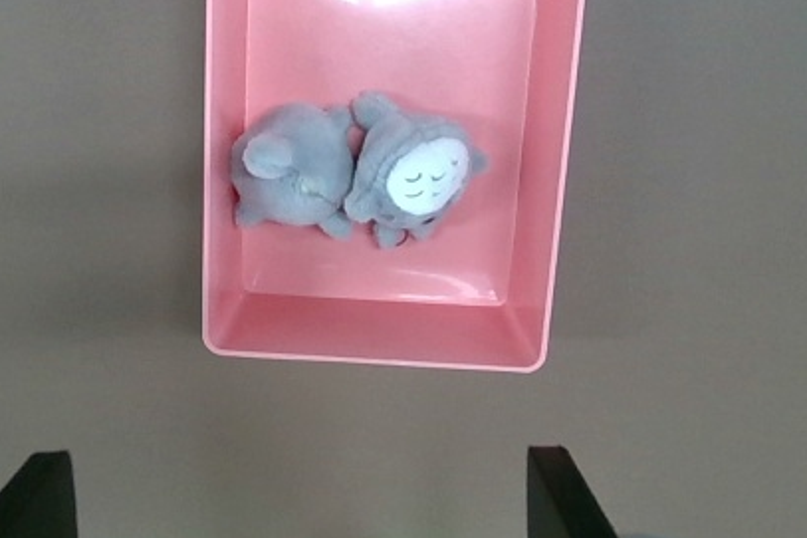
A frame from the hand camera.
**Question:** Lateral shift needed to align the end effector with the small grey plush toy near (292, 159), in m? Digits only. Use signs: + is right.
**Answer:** -0.027

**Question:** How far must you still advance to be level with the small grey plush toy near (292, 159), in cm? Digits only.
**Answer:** 38.2

